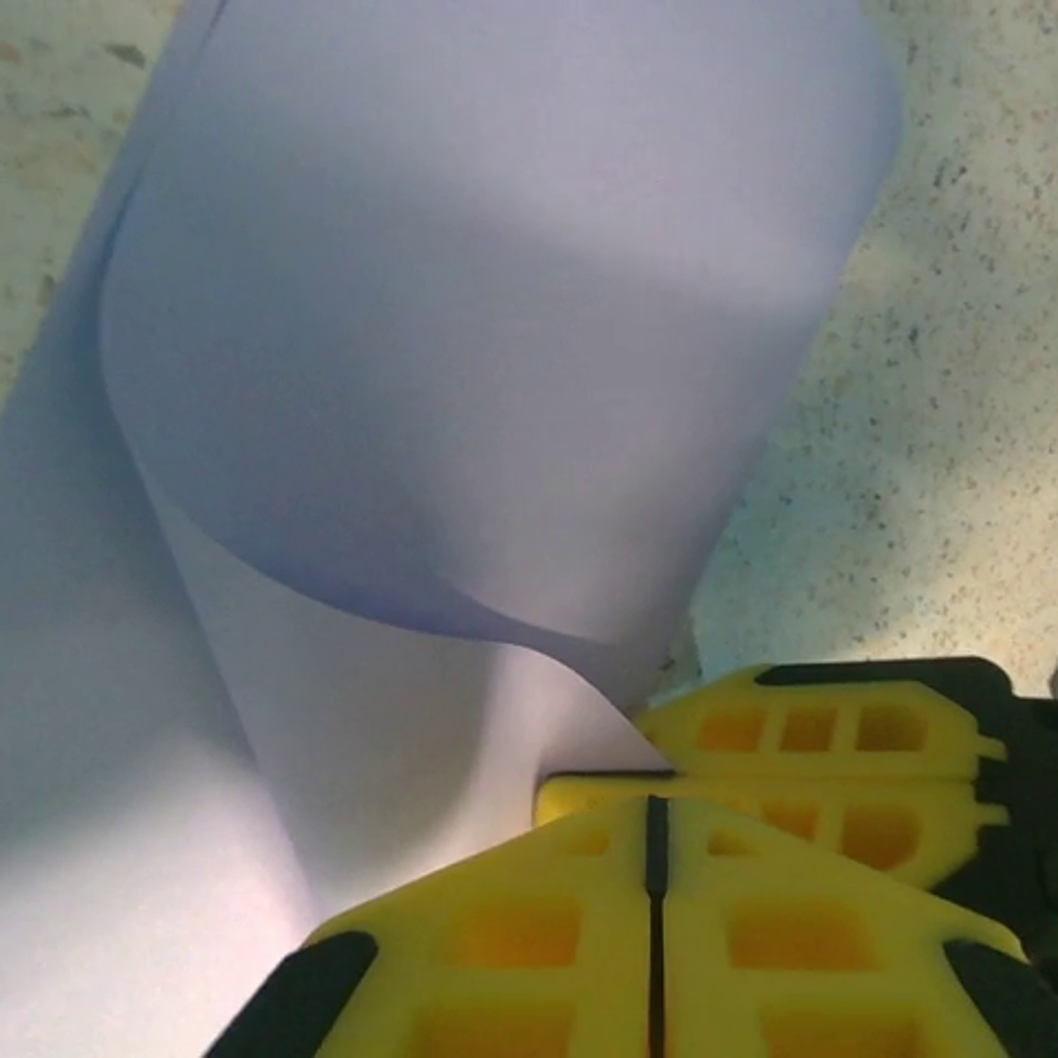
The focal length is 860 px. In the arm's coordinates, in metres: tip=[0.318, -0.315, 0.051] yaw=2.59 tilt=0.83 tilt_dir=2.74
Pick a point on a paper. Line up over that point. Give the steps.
Paper: at (448, 292)
Where the gripper would land: (454, 708)
Offset right in the picture ≈ 0.005 m
Offset up in the picture ≈ 0.056 m
Picture right, in the arm's axes = (cos(yaw), sin(yaw)) = (cos(2.59), sin(2.59)) = (-0.852, 0.524)
Picture up, in the arm's axes = (-sin(yaw), cos(yaw)) = (-0.524, -0.852)
Move = offset right × picture right + offset up × picture up = 0.005 × (-0.852, 0.524) + 0.056 × (-0.524, -0.852) = (-0.034, -0.045) m
New position = tip + move = (0.318, -0.315) + (-0.034, -0.045) = (0.284, -0.360) m
Length of the move = √((-0.034)² + (-0.045)²) = 0.056 m
Already lined up (within 0.02 m)? 0.056 ≥ 0.02, so no
